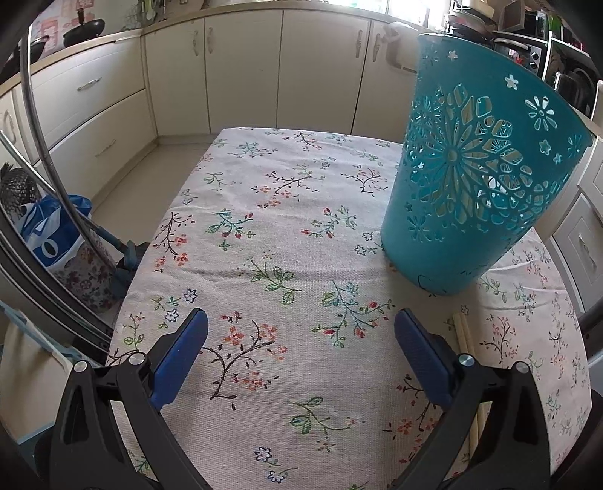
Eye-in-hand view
farther item, the flowered bench at x=264, y=234 vs the teal basket at x=479, y=181 = The flowered bench
depth to pixel x=424, y=314 = 0.142 metres
pixel x=311, y=96 depth (from camera) = 0.912 metres
farther one between pixel x=484, y=237 and pixel x=421, y=285 = Pixel x=421, y=285
pixel x=283, y=317 distance from viewpoint = 0.134 metres
pixel x=283, y=317 ↔ the teal basket at x=479, y=181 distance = 0.132 metres
nearer of pixel x=460, y=153 and pixel x=205, y=356 = Pixel x=460, y=153
